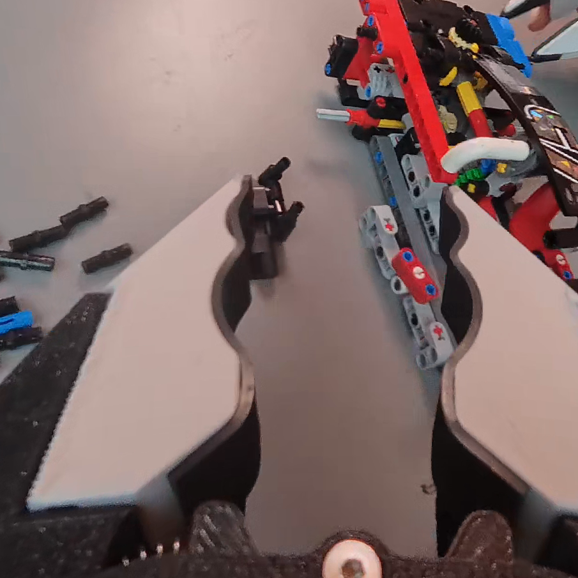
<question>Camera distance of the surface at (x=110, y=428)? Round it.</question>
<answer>roughly 8 centimeters</answer>
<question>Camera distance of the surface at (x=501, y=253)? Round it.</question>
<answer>roughly 10 centimeters</answer>
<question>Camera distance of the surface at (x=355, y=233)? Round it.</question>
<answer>roughly 23 centimeters</answer>
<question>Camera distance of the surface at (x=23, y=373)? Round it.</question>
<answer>roughly 8 centimeters</answer>
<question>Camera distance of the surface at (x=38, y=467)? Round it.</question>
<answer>roughly 7 centimeters</answer>
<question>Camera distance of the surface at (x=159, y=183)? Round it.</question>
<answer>roughly 20 centimeters</answer>
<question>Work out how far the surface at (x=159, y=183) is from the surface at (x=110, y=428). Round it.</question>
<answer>roughly 14 centimeters</answer>
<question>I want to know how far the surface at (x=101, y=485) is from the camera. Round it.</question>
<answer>roughly 7 centimeters</answer>
